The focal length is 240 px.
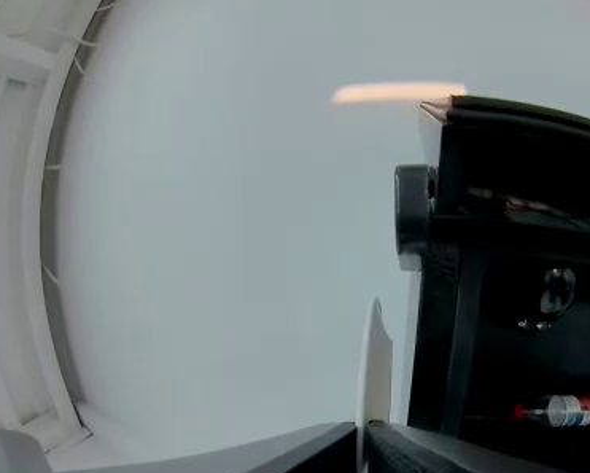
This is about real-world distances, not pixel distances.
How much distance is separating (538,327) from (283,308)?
0.495 metres

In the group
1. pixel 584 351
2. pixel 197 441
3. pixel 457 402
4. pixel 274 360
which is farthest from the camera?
pixel 197 441

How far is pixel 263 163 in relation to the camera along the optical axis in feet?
1.976

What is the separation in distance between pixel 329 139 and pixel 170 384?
0.883m

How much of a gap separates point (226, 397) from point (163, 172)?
0.700 metres

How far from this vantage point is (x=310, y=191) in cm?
54.2

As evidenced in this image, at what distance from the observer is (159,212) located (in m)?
0.766

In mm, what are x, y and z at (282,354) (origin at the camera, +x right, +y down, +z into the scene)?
(-41, 278, 543)

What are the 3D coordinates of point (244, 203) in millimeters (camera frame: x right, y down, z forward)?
(-123, -82, 617)

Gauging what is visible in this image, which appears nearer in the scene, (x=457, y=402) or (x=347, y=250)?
(x=457, y=402)

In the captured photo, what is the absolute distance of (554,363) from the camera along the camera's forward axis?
240 mm

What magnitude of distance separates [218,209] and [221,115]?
261 mm

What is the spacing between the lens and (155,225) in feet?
2.537

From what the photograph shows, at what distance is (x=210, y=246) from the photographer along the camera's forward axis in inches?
25.85

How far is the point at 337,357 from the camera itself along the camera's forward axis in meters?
0.482

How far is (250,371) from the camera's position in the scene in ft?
1.905

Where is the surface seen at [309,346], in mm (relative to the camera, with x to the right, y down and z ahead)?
(25, 247, 514)

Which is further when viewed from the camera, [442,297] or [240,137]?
[240,137]

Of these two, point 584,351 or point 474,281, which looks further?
point 584,351

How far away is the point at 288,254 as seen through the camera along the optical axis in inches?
21.81

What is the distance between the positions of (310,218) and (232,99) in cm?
41.6

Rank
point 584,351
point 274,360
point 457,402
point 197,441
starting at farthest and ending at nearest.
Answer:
point 197,441 → point 274,360 → point 584,351 → point 457,402

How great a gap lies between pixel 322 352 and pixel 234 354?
25.4 cm
